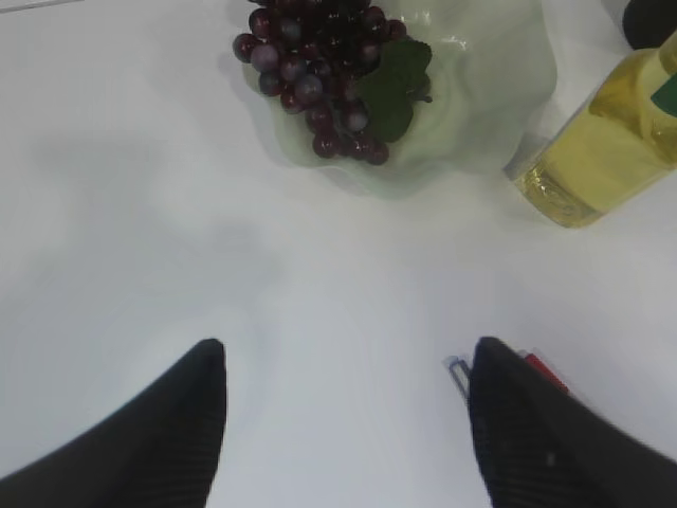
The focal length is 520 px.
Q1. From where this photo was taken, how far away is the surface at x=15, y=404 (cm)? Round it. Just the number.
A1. 36

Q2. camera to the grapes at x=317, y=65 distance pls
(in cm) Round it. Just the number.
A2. 36

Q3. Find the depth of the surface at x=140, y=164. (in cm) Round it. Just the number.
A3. 41

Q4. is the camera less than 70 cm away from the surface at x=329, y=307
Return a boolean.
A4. True

